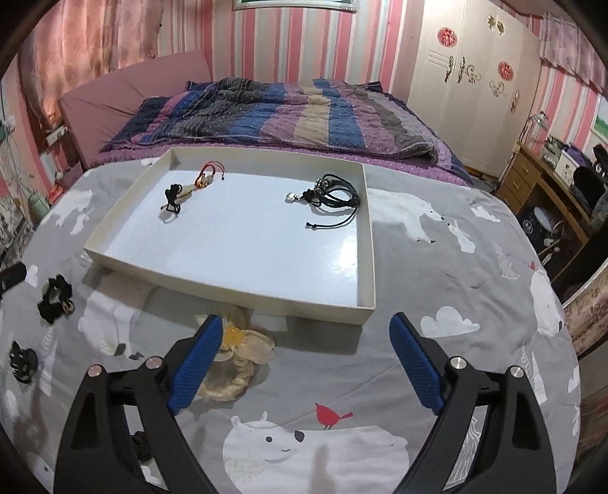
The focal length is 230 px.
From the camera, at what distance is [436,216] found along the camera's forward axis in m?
0.316

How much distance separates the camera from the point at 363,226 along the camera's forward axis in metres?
0.267

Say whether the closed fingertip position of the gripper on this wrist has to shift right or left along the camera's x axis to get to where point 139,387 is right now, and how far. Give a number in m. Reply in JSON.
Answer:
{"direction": "left", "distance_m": 0.055}

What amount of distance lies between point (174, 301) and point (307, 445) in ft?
0.589

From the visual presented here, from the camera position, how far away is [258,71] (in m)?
2.145

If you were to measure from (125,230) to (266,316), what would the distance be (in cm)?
23.8

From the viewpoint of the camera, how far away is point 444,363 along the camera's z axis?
69 mm

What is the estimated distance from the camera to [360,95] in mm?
1723

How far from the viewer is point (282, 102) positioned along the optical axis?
1342 millimetres

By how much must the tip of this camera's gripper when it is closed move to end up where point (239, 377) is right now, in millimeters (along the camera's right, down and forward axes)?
(-52, 64, 30)

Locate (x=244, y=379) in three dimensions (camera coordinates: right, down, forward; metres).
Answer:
(-0.048, 0.101, 0.159)

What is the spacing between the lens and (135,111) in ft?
3.934

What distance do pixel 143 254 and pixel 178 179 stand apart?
156 mm

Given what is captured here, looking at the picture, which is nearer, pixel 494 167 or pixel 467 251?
pixel 467 251

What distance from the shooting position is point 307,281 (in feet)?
0.768

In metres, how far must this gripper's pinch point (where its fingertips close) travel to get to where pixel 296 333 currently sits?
0.079

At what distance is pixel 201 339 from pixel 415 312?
0.208 metres

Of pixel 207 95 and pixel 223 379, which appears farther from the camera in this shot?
pixel 207 95

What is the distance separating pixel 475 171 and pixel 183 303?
10.268ft

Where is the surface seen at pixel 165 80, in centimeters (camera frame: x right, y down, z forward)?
(-127.2, -154.4, 142.6)

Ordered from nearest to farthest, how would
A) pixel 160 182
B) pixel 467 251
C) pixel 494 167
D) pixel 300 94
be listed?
pixel 467 251 < pixel 160 182 < pixel 300 94 < pixel 494 167

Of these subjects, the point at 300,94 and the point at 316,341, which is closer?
the point at 316,341

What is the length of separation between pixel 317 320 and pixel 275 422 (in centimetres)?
10.0

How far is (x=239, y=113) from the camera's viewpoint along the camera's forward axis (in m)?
1.181

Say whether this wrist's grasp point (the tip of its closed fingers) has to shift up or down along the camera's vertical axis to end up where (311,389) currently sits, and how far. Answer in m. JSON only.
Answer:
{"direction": "down", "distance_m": 0.077}

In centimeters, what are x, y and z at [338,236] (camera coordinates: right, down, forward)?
(4.0, -1.5, 27.6)

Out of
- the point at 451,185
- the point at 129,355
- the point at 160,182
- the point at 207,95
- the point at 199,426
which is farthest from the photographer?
the point at 207,95
